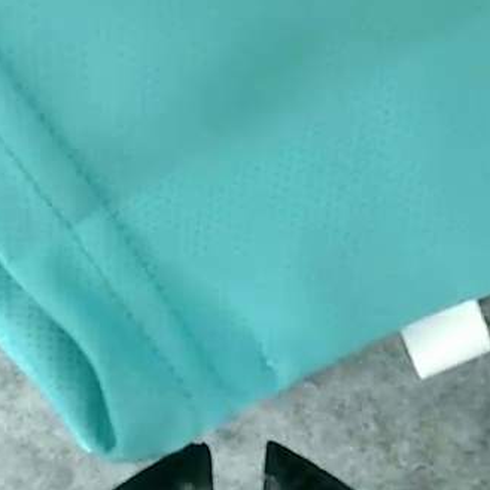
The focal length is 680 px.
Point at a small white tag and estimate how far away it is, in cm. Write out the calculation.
Location: (447, 341)
Edges: (408, 355), (487, 322)
Span in pixels = √((487 − 408)² + (355 − 322)²) = 86 px
Real span ≈ 1.5 cm
Depth = focal length × real span ÷ span in pixels = 680 × 1.5 ÷ 86 = 11.9 cm
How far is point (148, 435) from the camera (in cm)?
12.7
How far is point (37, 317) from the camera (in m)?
0.114
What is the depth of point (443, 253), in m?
0.116
